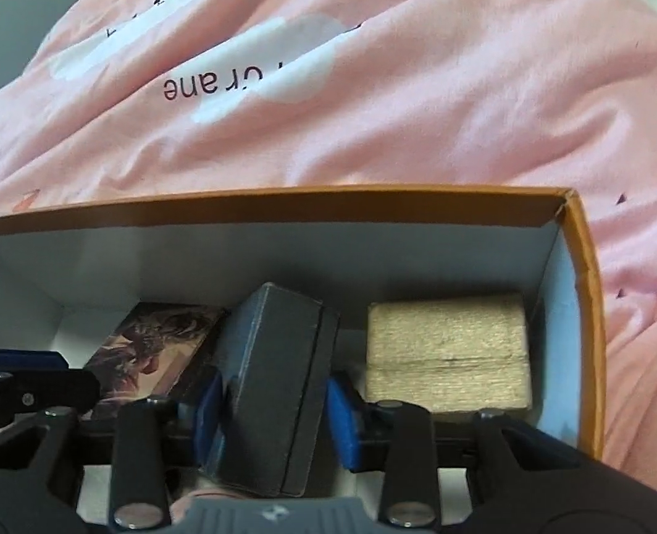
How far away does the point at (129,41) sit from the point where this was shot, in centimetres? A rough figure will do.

36cm.

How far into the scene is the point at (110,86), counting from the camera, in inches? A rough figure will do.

13in.

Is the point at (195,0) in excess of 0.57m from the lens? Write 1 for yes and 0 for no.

0

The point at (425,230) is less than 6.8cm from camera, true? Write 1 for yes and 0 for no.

0

